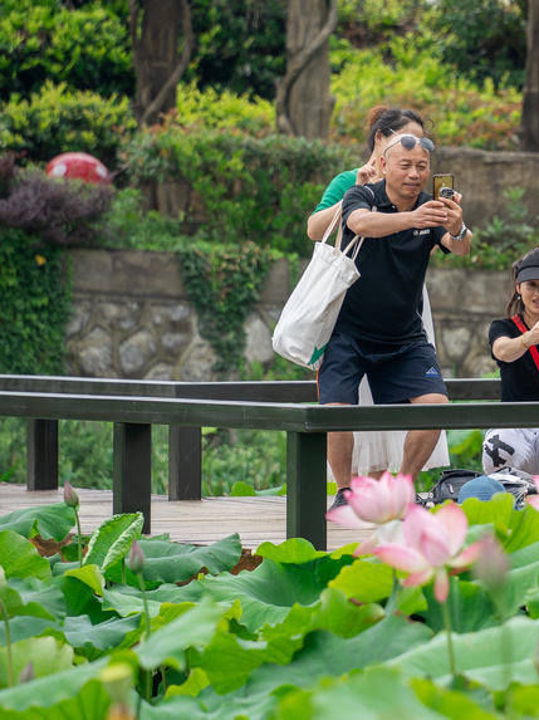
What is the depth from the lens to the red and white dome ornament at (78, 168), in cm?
2806.9
